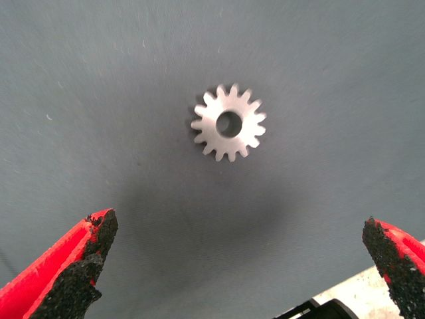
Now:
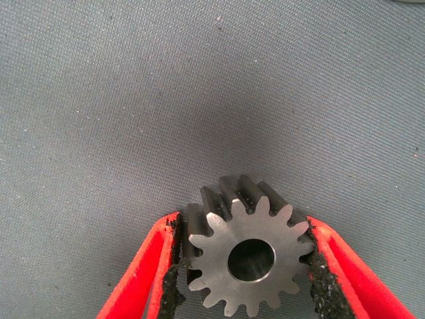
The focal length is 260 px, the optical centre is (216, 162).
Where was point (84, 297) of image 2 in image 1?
[125, 169]
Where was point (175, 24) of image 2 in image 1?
out of view
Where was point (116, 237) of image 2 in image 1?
[144, 126]
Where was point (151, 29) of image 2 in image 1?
out of view
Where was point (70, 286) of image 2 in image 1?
[116, 161]
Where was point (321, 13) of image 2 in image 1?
out of view
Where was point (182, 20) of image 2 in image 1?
out of view
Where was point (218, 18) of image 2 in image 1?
out of view
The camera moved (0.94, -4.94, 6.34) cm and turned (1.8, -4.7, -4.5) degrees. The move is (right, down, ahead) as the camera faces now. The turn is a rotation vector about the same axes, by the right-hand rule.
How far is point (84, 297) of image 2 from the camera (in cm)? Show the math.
Same point in image 1: (125, 169)
Lens distortion: small
Corrected for the turn = (125, 169) rotated by (-1.8, 4.7, 4.5) degrees = (148, 171)
Disparity in y = 171 - 297 = -126 px
Pixels from centre = 171 - 162 = 9 px
Depth = (focal length * move down - pixels from centre * move ahead) / disparity = (260 * (-4.94) - 9 * 6.34) / (-126) = (-1284.4 - 57.06) / (-126) = -1341.46 / (-126) = 10.6 cm
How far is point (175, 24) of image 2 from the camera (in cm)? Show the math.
Same point in image 1: out of view, so can't triangulate
Depth by eye ≈ 8.8 cm
